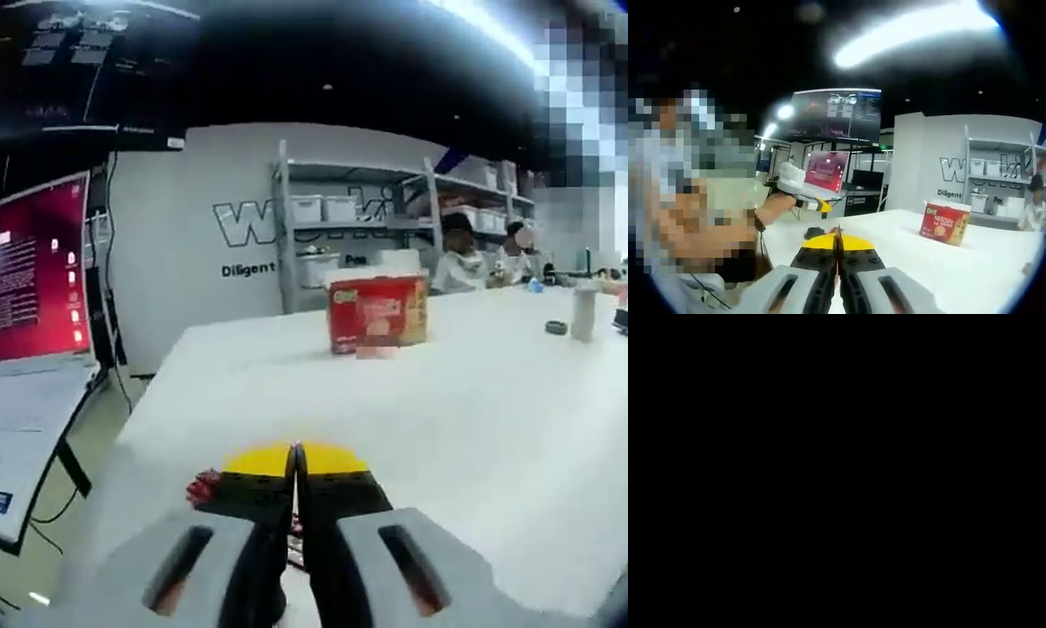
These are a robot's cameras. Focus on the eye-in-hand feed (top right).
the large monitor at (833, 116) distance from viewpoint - 0.76 m
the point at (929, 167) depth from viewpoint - 2.39 m
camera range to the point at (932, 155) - 2.36 m
